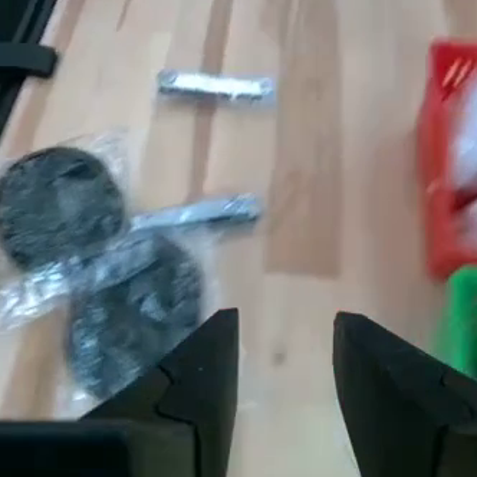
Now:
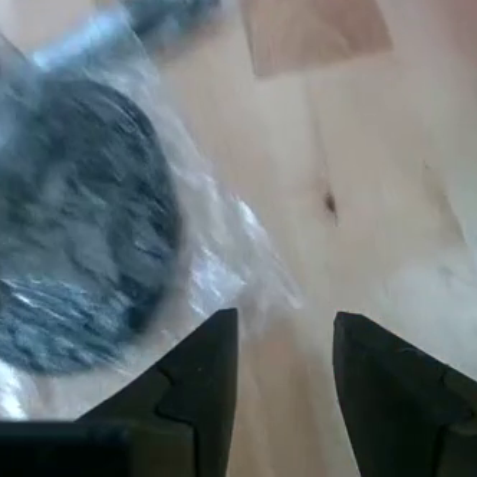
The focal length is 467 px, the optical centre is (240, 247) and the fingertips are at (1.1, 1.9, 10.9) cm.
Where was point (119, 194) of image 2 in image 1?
[173, 317]
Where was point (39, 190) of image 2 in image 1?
[128, 298]
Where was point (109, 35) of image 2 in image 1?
[193, 219]
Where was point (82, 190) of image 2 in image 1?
[151, 305]
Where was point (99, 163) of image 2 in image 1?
[167, 295]
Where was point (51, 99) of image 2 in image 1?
[147, 244]
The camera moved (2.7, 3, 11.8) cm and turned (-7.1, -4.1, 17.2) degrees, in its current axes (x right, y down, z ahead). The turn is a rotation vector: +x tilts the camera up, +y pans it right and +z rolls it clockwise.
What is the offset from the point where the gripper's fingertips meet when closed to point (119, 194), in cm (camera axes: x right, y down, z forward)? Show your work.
In image 1: (173, 317)
Lens distortion: small
Corrected for the turn = (173, 317) rotated by (7.1, 4.1, -17.2) degrees = (222, 271)
Parallax in x = 222 - 119 = 103 px
Pixels from centre = 222 - 240 = -18 px
Depth = (focal length · move right - pixels from centre · move ahead) / parallax = (467 · 2.7 - (-18) · 11.8) / 103 = (1260.9 - (-212.4)) / 103 = 1473.3 / 103 = 14.3 cm
Right of the camera = (x - centre x) · depth / focal length = (119 - 240) · 14.3 / 467 = -3.7 cm
Down from the camera = (y - centre y) · depth / focal length = (194 - 247) · 14.3 / 467 = -1.6 cm
Offset = (right, down, depth) - fingertips = (-3.7, -1.6, 14.3) - (1.1, 1.9, 10.9) = (-4.8, -3.5, 3.4) cm
Would closing now pinch that exact spot? no
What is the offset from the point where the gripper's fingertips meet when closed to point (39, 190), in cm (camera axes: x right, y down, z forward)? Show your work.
In image 1: (128, 298)
Lens distortion: small
Corrected for the turn = (128, 298) rotated by (7.1, 4.1, -17.2) degrees = (174, 266)
Parallax in x = 174 - 39 = 135 px
Pixels from centre = 174 - 240 = -66 px
Depth = (focal length · move right - pixels from centre · move ahead) / parallax = (467 · 2.7 - (-66) · 11.8) / 135 = (1260.9 - (-778.8)) / 135 = 2039.7 / 135 = 15.1 cm
Right of the camera = (x - centre x) · depth / focal length = (39 - 240) · 15.1 / 467 = -6.5 cm
Down from the camera = (y - centre y) · depth / focal length = (190 - 247) · 15.1 / 467 = -1.8 cm
Offset = (right, down, depth) - fingertips = (-6.5, -1.8, 15.1) - (1.1, 1.9, 10.9) = (-7.6, -3.7, 4.2) cm
Would closing now pinch that exact spot? no
